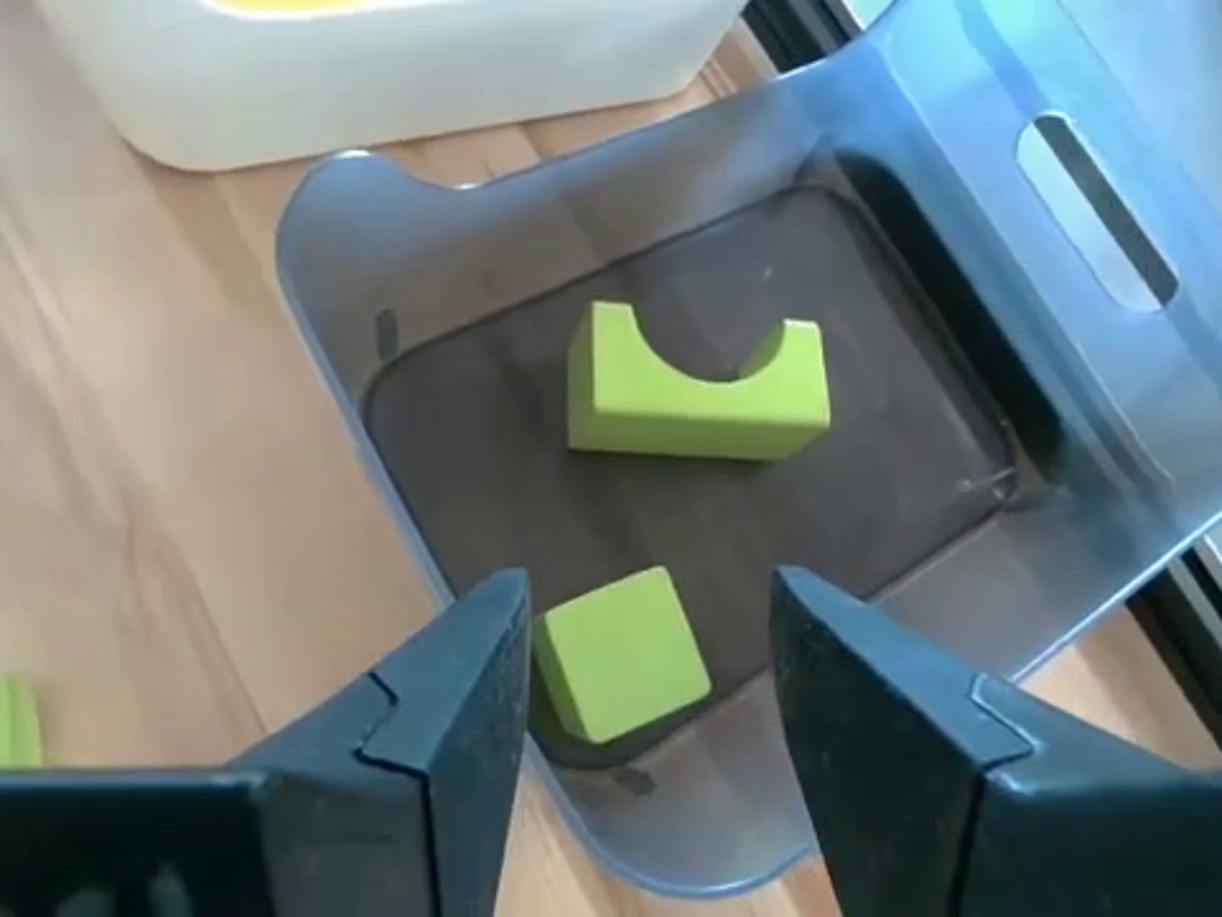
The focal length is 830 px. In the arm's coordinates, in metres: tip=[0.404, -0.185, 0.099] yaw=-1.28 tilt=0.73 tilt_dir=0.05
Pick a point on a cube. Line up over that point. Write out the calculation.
Cube: at (625, 655)
Where the gripper would land: (558, 663)
Gap right in the image ≈ 0.014 m
Gap up in the image ≈ 0.002 m
Image right, in the arm's axes = (cos(yaw), sin(yaw)) = (cos(-1.28), sin(-1.28)) = (0.287, -0.958)
Image up, in the arm's axes = (-sin(yaw), cos(yaw)) = (0.958, 0.287)
Move = gap right · image right + gap up · image up = 0.014 · (0.287, -0.958) + 0.002 · (0.958, 0.287) = (0.006, -0.013) m
New position = tip + move = (0.404, -0.185) + (0.006, -0.013) = (0.410, -0.198) m
Distance to move = √(0.006² + (-0.013)²) = 0.014 m
Lined up before the move (within 0.02 m)? 0.014 < 0.02, so yes
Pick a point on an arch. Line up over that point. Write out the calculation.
Arch: at (693, 390)
Where the gripper would land: (558, 663)
Gap right in the image ≈ 0.032 m
Gap up in the image ≈ 0.066 m
Image right, in the arm's axes = (cos(yaw), sin(yaw)) = (cos(-1.28), sin(-1.28)) = (0.287, -0.958)
Image up, in the arm's axes = (-sin(yaw), cos(yaw)) = (0.958, 0.287)
Move = gap right · image right + gap up · image up = 0.032 · (0.287, -0.958) + 0.066 · (0.958, 0.287) = (0.072, -0.012) m
New position = tip + move = (0.404, -0.185) + (0.072, -0.012) = (0.476, -0.197) m
Distance to move = √(0.072² + (-0.012)²) = 0.073 m
Lined up before the move (within 0.02 m)? 0.073 ≥ 0.02, so no
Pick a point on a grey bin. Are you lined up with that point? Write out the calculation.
Grey bin: at (948, 281)
Where the gripper would land: (558, 663)
Gap right in the image ≈ 0.125 m
Gap up in the image ≈ 0.121 m
Image right, in the arm's axes = (cos(yaw), sin(yaw)) = (cos(-1.28), sin(-1.28)) = (0.287, -0.958)
Image up, in the arm's axes = (-sin(yaw), cos(yaw)) = (0.958, 0.287)
Move = gap right · image right + gap up · image up = 0.125 · (0.287, -0.958) + 0.121 · (0.958, 0.287) = (0.152, -0.085) m
New position = tip + move = (0.404, -0.185) + (0.152, -0.085) = (0.556, -0.270) m
Distance to move = √(0.152² + (-0.085)²) = 0.174 m
Lined up (within 0.02 m)? 0.174 ≥ 0.02, so no
